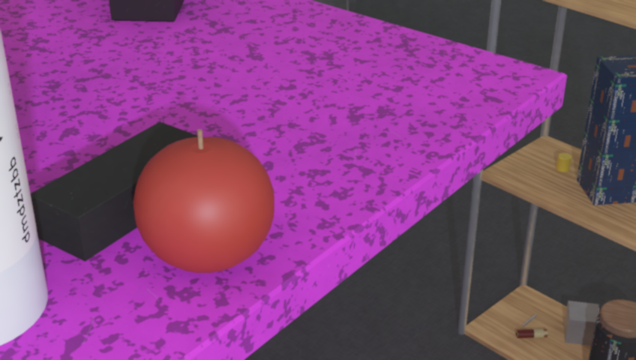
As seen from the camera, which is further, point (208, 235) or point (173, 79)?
point (173, 79)

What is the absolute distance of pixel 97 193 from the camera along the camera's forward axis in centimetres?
52.5

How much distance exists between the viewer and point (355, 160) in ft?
2.02

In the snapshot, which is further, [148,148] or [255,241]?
[148,148]

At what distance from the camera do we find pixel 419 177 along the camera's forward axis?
1.961 feet

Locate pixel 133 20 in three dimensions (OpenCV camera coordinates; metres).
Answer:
(-0.156, -0.135, 0.812)

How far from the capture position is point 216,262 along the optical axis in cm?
48.7

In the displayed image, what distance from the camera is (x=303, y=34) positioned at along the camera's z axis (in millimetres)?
791

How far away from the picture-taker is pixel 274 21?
81.4cm

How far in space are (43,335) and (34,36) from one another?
1.256 feet

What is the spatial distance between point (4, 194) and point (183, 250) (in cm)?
9.2

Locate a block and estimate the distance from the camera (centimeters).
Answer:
[98,195], 52.4 centimeters

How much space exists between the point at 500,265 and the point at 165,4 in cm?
110.8

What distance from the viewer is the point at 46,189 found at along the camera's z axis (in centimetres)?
52.9

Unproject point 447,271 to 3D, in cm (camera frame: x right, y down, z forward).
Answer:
(23.5, 16.6, 174.7)

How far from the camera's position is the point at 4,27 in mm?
801

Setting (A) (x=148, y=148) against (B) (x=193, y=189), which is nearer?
(B) (x=193, y=189)
